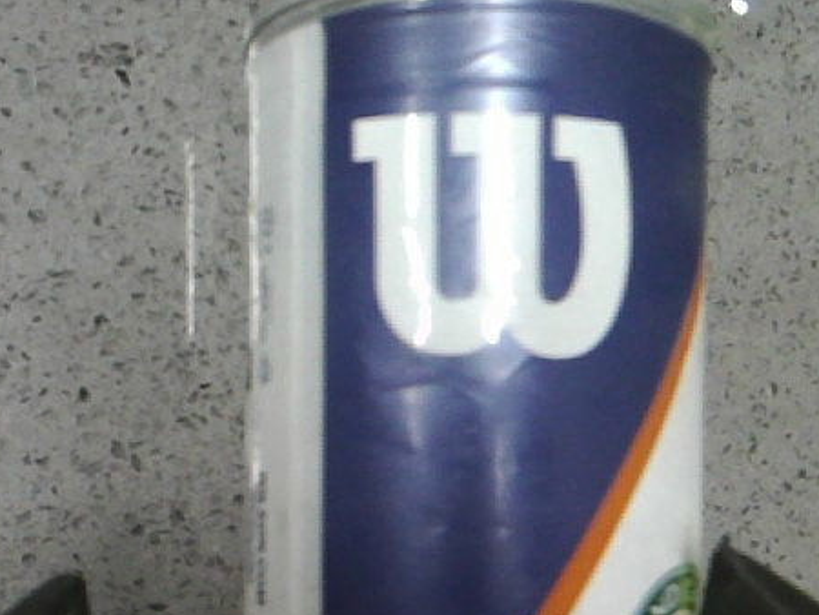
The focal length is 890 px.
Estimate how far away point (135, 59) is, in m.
0.165
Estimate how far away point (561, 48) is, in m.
0.105
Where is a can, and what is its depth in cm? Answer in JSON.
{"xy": [479, 142], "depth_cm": 10.4}
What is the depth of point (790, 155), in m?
0.219
